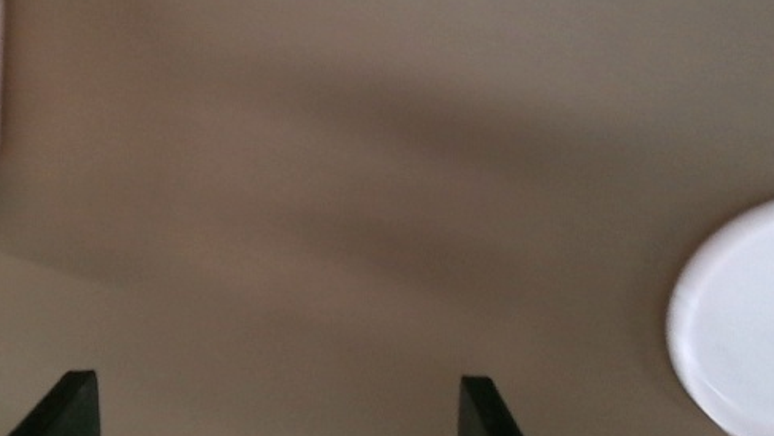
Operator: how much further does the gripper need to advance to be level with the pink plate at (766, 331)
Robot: 9.2 inches
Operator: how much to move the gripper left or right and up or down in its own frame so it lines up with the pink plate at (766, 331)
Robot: right: 12.2 inches, down: 3.1 inches
